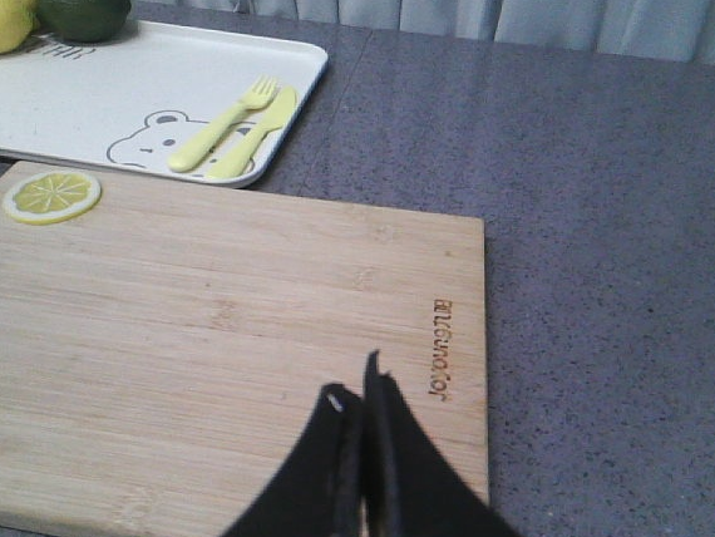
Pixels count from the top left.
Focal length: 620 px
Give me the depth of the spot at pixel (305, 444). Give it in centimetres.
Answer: approx. 8.9 cm
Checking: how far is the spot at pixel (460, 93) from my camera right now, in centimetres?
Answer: approx. 60.0 cm
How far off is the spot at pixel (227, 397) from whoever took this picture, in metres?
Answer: approx. 0.297 m
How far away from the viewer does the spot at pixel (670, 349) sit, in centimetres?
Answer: approx. 35.9 cm
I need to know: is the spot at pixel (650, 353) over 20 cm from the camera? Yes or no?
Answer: yes
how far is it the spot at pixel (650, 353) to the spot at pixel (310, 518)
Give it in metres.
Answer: approx. 0.332 m
